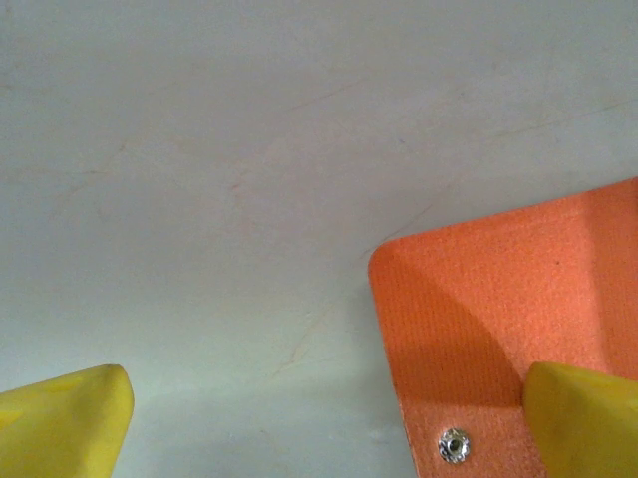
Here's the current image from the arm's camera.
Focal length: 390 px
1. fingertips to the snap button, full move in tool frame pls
right by 3.1 centimetres, down by 1.2 centimetres and back by 0.8 centimetres
